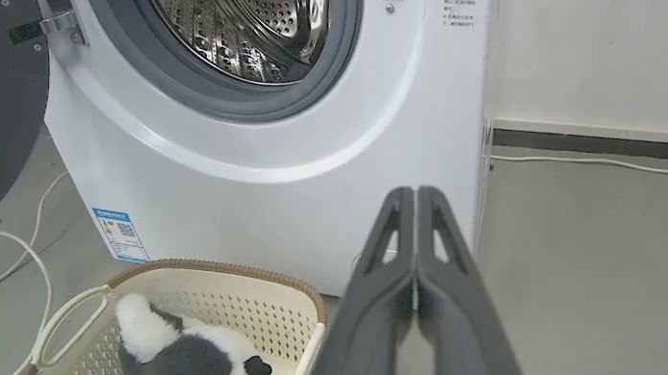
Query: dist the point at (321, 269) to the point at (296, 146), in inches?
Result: 7.8
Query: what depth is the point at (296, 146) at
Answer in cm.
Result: 59.9
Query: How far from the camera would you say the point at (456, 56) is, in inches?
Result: 17.4
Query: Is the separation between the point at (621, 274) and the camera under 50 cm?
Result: nope
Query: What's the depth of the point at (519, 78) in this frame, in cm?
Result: 95.3
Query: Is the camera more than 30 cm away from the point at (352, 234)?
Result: yep
